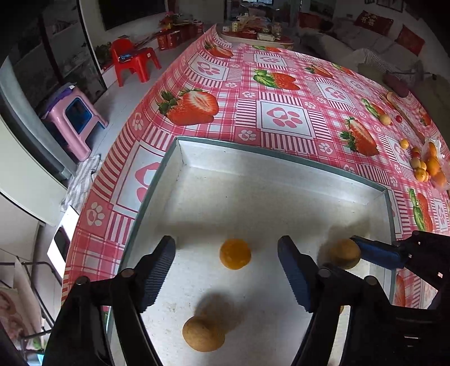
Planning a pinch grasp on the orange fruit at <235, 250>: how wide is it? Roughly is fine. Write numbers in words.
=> Twenty-two millimetres.
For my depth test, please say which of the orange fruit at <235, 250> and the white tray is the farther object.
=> The white tray.
